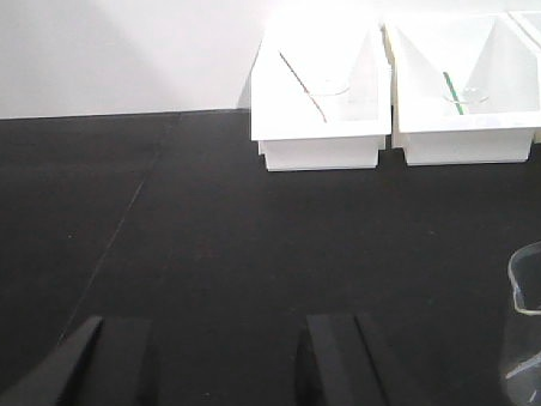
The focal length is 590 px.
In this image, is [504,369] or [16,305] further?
[16,305]

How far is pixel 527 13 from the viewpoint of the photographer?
2.581ft

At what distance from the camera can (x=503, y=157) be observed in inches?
26.19

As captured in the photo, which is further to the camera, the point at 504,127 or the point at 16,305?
the point at 504,127

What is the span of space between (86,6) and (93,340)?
79.9 centimetres

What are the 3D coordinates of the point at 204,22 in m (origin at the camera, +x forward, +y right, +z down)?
(0.813, -0.091, -0.248)

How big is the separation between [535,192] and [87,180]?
1.603 ft

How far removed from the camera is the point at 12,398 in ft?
0.27

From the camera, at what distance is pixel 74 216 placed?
626 mm

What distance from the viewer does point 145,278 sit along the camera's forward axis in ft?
1.70

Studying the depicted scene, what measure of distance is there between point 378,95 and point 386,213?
140mm

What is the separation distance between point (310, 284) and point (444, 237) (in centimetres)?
13.7

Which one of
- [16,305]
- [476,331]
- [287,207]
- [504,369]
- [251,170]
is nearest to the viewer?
[504,369]

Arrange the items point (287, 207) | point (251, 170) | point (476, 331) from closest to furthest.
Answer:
point (476, 331)
point (287, 207)
point (251, 170)

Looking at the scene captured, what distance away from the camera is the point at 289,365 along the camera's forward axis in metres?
0.42

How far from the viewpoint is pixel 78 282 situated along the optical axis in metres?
0.52

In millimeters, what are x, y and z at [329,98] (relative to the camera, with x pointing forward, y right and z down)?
(739, 73, -129)

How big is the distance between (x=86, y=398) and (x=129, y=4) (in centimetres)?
79.6

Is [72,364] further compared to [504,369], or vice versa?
[504,369]

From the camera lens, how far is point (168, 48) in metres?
0.83

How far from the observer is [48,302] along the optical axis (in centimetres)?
49.6

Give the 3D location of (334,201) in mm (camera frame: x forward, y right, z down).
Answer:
(615, 66, -1)

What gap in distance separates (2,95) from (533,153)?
72.0cm
